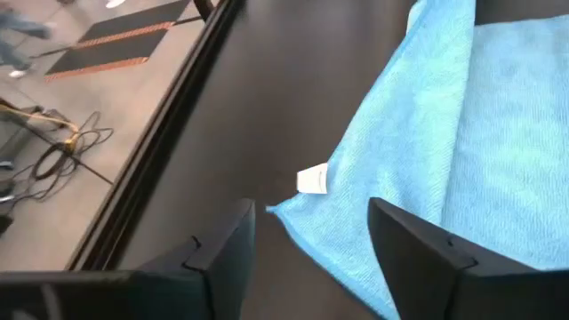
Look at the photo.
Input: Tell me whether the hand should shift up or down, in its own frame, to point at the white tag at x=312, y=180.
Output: Down.
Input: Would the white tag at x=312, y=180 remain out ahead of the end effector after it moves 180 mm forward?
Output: No.
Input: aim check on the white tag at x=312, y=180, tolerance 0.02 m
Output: No.
